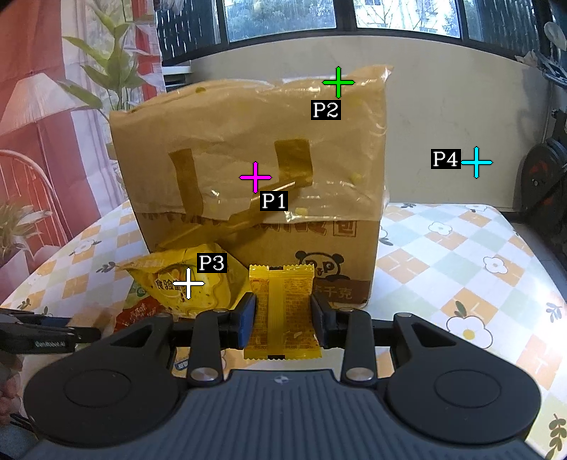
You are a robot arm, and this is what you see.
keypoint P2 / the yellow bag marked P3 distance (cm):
19.6
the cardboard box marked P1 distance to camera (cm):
22.4
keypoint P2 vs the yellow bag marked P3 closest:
keypoint P2
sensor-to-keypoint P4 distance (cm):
120.7
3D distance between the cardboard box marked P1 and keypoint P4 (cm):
156.9
